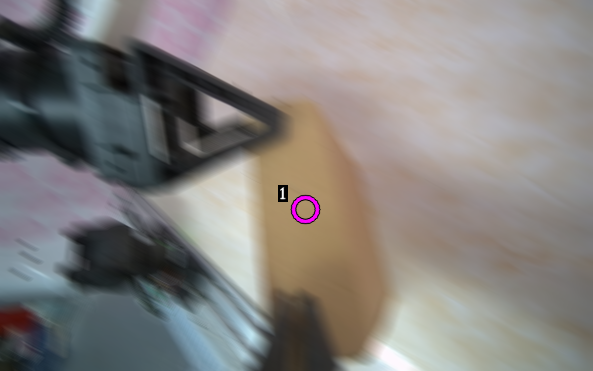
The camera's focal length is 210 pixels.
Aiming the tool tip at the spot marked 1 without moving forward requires 0.7 cm to the right and 2.2 cm up.
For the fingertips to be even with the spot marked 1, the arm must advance 4.1 cm.
